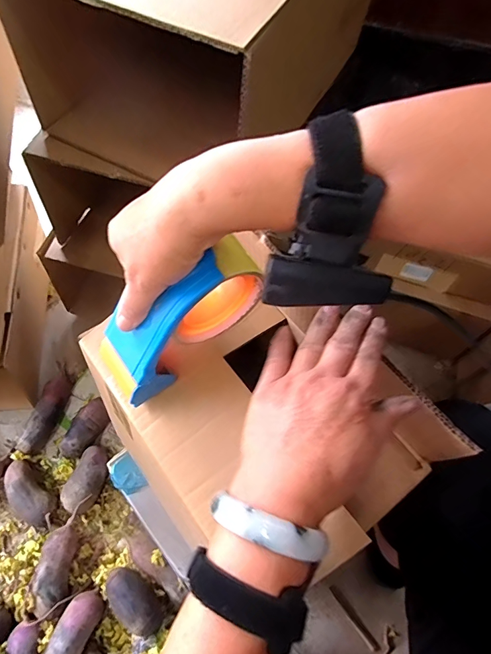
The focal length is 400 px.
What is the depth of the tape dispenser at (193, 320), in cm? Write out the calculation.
Edges: (110, 373), (255, 263)
Physical span ≈ 14.8 cm
Apparent span = √((255 − 110)² + (373 − 263)²) = 182 px
Depth = focal length × physical span / apparent span = 400 × 14.8 / 182 = 32.5 cm
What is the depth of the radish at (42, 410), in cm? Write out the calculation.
Edges: (67, 375), (27, 455)
Physical span ≈ 17.6 cm
Apparent span = √((67 − 27)² + (455 − 375)²) = 89 px
Depth = focal length × physical span / apparent span = 400 × 17.6 / 89 = 79.1 cm
